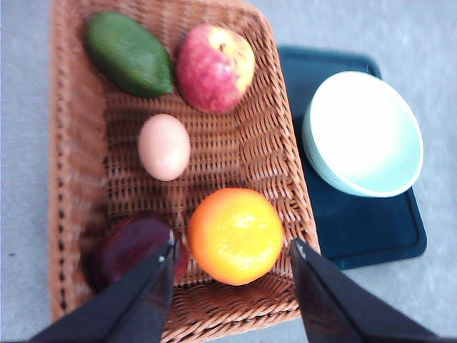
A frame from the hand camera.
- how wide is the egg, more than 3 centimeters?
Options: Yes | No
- Yes
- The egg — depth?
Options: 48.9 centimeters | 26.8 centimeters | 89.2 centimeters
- 26.8 centimeters
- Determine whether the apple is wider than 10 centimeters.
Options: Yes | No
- No
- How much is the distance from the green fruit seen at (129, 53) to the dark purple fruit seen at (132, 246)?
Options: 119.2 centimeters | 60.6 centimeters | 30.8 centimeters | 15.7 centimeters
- 15.7 centimeters
